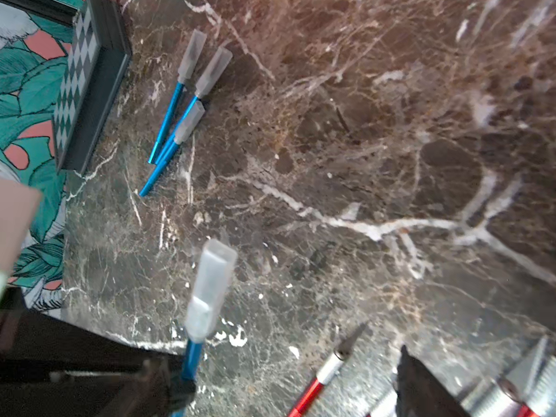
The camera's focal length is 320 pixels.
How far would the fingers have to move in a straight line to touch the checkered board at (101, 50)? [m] 0.433
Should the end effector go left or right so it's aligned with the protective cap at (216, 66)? left
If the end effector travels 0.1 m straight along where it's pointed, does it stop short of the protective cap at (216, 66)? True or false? True
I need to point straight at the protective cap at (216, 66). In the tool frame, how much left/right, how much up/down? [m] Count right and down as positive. (-0.054, -0.057)
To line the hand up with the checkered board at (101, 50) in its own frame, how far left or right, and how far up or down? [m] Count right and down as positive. (-0.228, -0.058)
